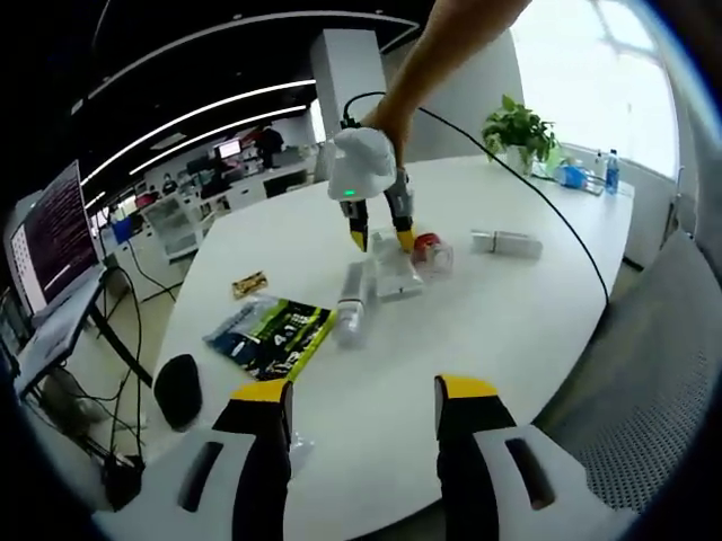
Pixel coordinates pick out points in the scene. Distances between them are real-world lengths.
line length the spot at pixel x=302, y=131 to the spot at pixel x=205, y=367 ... 5.798 m
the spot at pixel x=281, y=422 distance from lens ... 0.071 m
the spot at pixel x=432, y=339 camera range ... 0.226 m
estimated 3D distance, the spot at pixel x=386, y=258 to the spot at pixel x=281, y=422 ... 0.278 m
